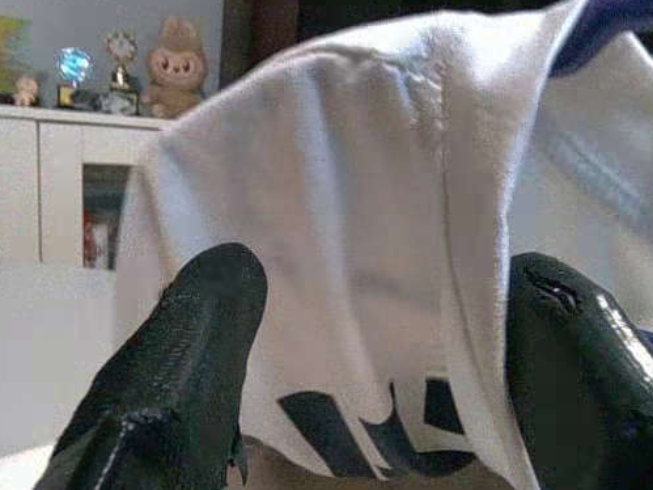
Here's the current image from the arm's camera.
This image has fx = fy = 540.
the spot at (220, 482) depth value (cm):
7
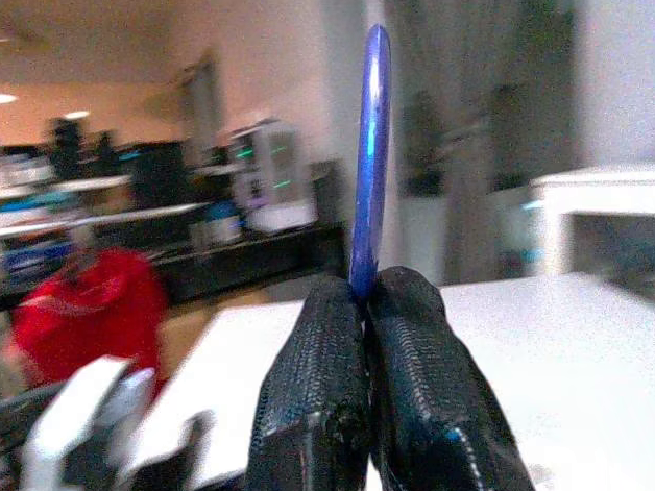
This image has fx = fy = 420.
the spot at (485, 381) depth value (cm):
6
